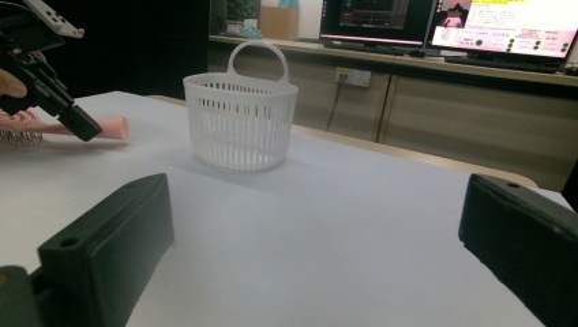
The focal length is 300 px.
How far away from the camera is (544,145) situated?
50.09 inches

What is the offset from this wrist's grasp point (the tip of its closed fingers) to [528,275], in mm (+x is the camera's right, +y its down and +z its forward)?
(46, 19, -45)

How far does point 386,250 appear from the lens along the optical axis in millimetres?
243

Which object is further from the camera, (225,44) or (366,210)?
(225,44)

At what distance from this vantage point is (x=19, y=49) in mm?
304

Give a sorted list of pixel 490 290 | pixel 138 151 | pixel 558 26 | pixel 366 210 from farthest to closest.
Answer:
pixel 558 26, pixel 138 151, pixel 366 210, pixel 490 290

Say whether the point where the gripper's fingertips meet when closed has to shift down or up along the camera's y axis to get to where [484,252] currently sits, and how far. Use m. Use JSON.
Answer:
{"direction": "down", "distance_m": 0.018}

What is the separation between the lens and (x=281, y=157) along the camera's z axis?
37.2 cm

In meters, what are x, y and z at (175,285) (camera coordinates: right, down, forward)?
(-0.076, 0.082, 0.197)

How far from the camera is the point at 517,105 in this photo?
4.123ft

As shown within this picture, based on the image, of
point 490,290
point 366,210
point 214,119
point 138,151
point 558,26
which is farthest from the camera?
point 558,26

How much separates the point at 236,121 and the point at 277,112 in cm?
4.6

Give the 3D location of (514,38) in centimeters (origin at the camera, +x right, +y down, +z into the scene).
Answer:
(106.9, -58.7, 139.0)

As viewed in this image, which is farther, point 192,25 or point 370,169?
point 192,25

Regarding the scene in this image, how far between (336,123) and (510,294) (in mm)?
1411

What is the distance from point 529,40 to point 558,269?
178.5 cm

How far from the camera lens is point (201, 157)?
0.365 metres

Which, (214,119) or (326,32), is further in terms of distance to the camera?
(326,32)

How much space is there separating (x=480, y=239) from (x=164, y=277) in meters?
0.192

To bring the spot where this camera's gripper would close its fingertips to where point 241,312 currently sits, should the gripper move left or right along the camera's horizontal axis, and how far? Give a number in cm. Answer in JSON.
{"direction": "left", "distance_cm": 3.7}

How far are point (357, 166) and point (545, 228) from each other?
32.6cm

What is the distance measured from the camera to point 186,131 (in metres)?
0.458

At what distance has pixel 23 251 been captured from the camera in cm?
21.3

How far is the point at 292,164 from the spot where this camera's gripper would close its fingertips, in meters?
0.266

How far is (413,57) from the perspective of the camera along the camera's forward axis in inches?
54.33

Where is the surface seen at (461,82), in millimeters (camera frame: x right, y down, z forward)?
(754, -351, 1284)

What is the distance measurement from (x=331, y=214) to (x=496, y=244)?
21.1cm
